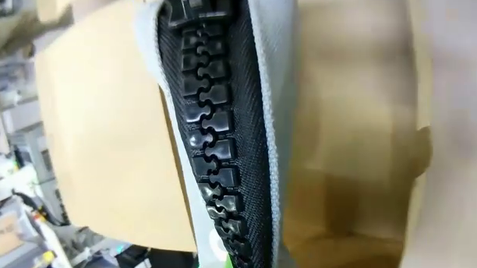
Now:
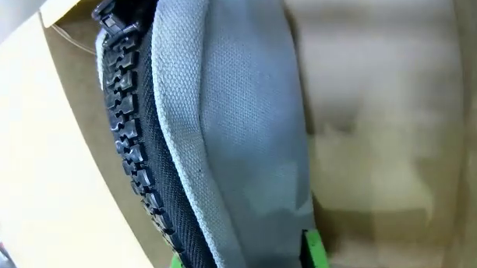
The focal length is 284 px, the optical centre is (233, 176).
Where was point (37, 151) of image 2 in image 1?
[117, 86]
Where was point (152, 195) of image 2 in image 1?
moved
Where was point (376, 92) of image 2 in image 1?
[358, 67]
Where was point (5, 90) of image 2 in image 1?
[99, 42]
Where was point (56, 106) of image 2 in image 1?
[140, 54]
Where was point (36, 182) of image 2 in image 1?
[109, 111]
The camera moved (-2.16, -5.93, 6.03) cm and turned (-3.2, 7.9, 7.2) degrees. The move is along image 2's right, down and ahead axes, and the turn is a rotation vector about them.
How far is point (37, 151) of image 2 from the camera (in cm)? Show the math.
Match in image 1: (117, 86)
Lens distortion: too large to triangulate
Depth by eye ≈ 14.0 cm
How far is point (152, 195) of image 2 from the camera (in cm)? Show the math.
Match in image 1: it moved, so can't triangulate
Depth by eye ≈ 9.1 cm
